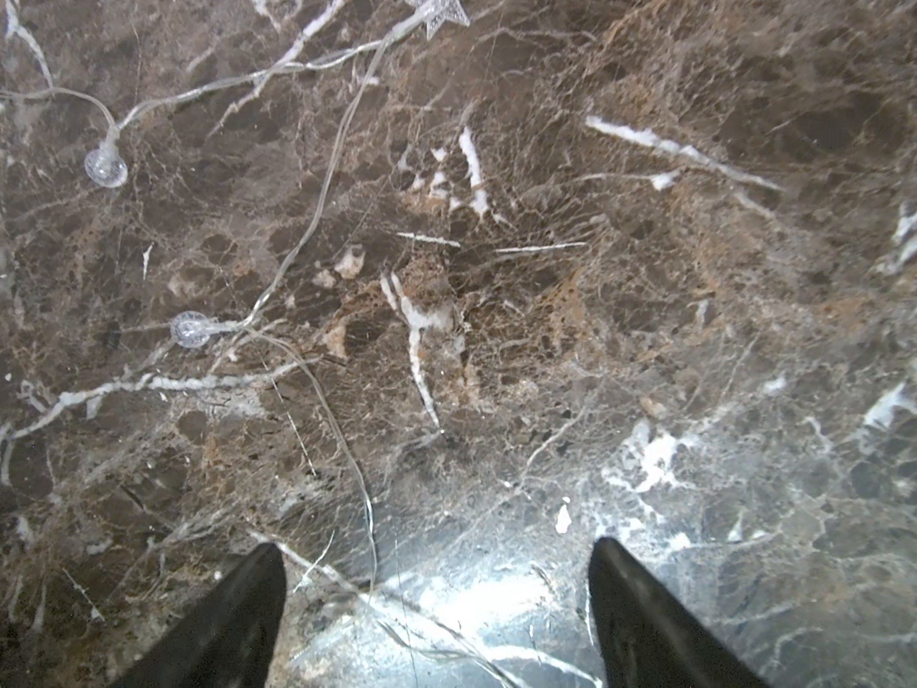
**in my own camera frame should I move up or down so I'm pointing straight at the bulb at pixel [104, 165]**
Up

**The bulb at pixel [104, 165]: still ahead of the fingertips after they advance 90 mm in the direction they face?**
Yes

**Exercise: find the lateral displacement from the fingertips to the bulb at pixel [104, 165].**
Left by 179 mm

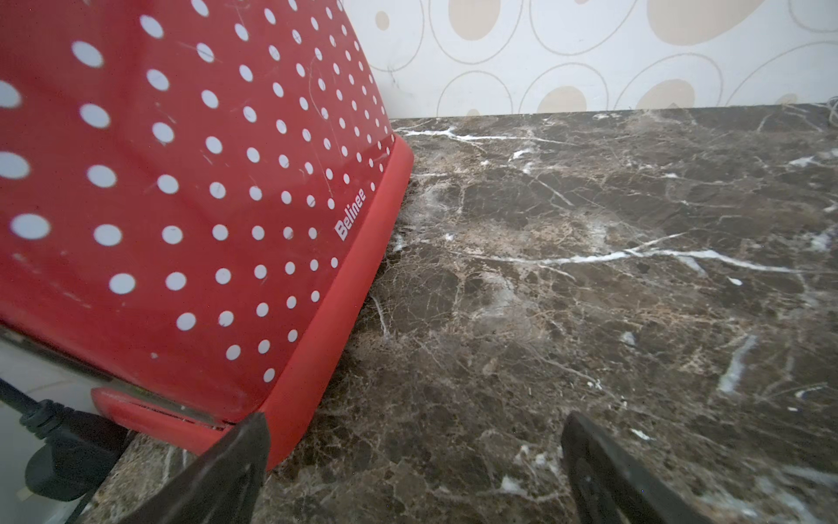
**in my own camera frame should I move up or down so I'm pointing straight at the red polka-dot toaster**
Up

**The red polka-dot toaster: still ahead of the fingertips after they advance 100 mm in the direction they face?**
No

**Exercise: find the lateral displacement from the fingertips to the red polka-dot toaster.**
Left by 83 mm

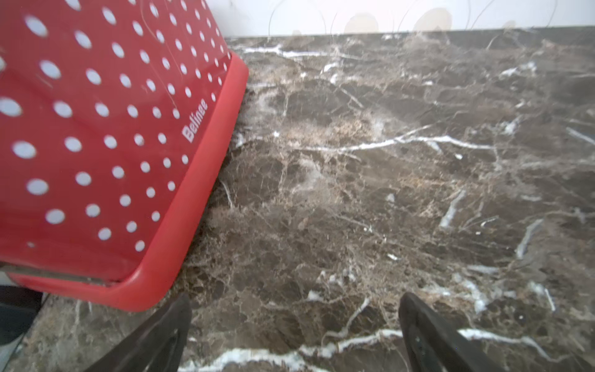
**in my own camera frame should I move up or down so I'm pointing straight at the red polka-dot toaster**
Up

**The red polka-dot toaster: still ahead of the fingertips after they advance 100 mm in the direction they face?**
No

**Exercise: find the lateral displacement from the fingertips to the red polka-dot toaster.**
Left by 106 mm

